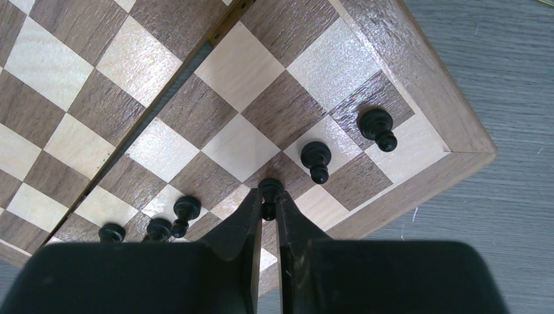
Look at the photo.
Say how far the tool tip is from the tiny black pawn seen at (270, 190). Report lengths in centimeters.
0.5 cm
